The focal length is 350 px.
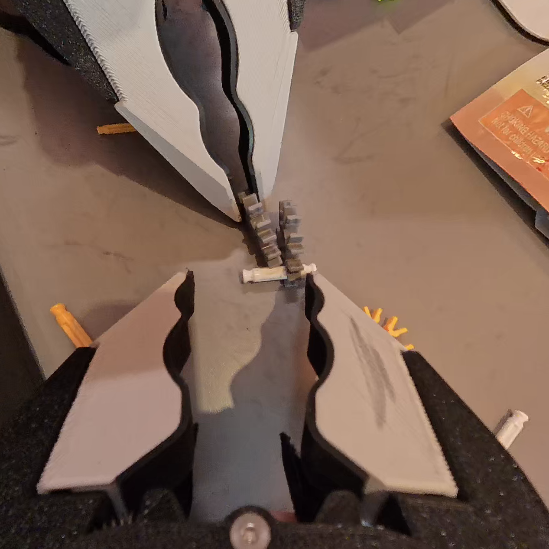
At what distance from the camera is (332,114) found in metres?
0.194

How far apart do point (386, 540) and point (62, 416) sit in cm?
6.5

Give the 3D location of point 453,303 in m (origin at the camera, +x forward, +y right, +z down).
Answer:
(0.172, 0.084, 0.016)

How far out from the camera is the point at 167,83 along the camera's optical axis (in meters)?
0.117

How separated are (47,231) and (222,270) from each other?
78 mm

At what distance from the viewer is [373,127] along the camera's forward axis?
196mm

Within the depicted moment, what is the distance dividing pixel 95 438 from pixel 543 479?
18.6cm

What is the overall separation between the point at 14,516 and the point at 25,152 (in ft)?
0.531

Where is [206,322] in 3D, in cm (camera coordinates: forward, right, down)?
(15.0, -3.1, 2.2)

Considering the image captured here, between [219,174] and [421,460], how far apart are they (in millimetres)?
114

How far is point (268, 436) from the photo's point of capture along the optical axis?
5.48 inches

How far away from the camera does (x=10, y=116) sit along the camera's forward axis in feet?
0.537

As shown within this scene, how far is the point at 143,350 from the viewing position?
0.088 metres

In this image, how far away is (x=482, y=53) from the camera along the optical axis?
0.729ft

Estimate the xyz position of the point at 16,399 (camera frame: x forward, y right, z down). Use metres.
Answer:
(0.116, -0.094, 0.046)

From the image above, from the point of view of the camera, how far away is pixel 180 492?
126 mm

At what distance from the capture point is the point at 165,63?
114mm
